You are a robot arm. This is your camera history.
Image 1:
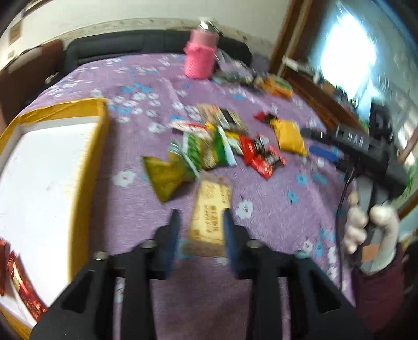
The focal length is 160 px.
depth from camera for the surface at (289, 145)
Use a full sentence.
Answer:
Relative to the camera, the surface at (289, 145) sits at a depth of 25.7 cm.
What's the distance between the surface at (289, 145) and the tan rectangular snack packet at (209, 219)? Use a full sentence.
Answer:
Going straight from the surface at (289, 145) to the tan rectangular snack packet at (209, 219) covers 20.7 cm.
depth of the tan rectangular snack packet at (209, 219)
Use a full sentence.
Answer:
The estimated depth of the tan rectangular snack packet at (209, 219) from the camera is 15.2 cm.
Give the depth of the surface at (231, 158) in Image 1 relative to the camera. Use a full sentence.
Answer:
The distance from the camera to the surface at (231, 158) in Image 1 comes out to 20.5 cm.
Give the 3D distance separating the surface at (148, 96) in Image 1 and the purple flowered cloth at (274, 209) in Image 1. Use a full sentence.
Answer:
Going straight from the surface at (148, 96) in Image 1 to the purple flowered cloth at (274, 209) in Image 1 covers 29.1 cm.
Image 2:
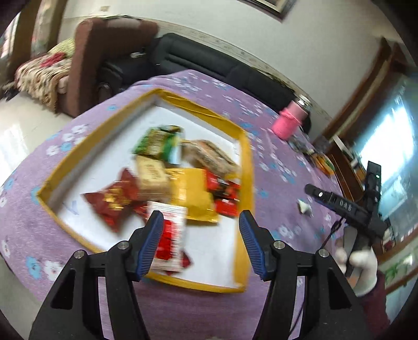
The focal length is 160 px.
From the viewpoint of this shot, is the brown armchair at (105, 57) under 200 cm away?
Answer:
yes
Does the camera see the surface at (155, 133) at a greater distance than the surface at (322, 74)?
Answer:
no
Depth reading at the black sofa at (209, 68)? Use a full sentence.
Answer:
The range from the camera to the black sofa at (209, 68) is 128.8 cm.
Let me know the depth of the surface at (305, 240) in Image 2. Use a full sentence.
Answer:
The distance from the camera to the surface at (305, 240) in Image 2 comes out to 26.7 cm.
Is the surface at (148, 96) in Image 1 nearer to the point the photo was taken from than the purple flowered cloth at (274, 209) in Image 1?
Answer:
no
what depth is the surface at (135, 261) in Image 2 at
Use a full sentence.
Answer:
The surface at (135, 261) in Image 2 has a depth from the camera of 6.6 cm.
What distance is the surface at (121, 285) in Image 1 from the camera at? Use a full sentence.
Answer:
The estimated depth of the surface at (121, 285) in Image 1 from the camera is 9.6 cm.
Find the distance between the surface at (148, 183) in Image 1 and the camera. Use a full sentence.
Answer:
Along the camera's viewing axis, the surface at (148, 183) in Image 1 is 16.9 cm out.
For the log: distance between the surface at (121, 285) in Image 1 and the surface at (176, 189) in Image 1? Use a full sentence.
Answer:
The distance from the surface at (121, 285) in Image 1 to the surface at (176, 189) in Image 1 is 11.5 cm.
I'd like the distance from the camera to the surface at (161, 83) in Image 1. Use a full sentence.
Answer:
Relative to the camera, the surface at (161, 83) in Image 1 sits at a depth of 31.7 cm.
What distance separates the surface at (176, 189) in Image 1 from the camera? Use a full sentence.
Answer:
The distance from the camera to the surface at (176, 189) in Image 1 comes out to 17.3 cm.
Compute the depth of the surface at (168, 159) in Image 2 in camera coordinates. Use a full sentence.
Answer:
The estimated depth of the surface at (168, 159) in Image 2 from the camera is 21.7 cm.
